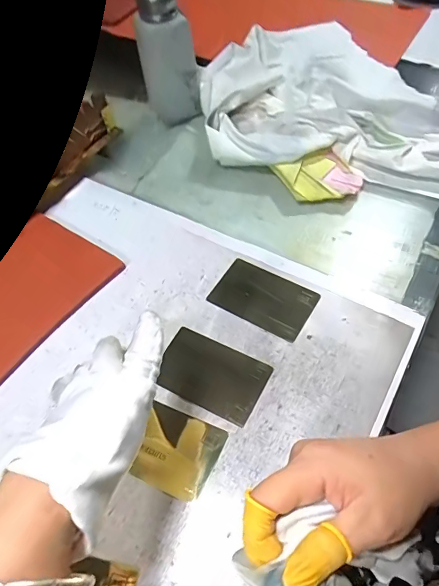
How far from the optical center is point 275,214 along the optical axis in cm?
42.4

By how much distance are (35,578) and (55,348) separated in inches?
8.67

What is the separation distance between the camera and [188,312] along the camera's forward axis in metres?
0.360

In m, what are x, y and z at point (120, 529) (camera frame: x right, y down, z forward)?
(-0.063, 0.152, 0.266)

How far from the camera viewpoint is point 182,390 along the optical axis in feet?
1.044

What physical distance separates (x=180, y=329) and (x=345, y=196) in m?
0.214

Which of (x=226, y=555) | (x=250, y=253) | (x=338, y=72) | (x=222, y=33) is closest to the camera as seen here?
(x=226, y=555)

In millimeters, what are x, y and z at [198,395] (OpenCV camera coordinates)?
(-16, 78, 314)

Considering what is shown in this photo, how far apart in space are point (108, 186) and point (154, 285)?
14.7 centimetres

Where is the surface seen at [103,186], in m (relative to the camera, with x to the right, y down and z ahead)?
(-0.123, -0.113, 0.463)

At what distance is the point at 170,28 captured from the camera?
44.8cm

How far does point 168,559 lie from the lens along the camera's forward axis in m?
0.254

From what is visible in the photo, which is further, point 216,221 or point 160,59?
point 160,59

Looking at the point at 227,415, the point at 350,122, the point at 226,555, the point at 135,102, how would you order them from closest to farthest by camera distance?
the point at 226,555
the point at 227,415
the point at 350,122
the point at 135,102

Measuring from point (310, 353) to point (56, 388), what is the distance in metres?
0.197

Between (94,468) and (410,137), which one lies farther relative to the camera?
(410,137)

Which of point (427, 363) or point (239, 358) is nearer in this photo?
point (239, 358)

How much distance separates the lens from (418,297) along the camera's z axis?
34.9cm

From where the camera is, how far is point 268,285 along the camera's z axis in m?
0.369

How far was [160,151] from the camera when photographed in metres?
0.500

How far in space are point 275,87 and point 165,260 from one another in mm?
258

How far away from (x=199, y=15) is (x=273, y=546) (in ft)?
2.965

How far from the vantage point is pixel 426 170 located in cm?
42.0
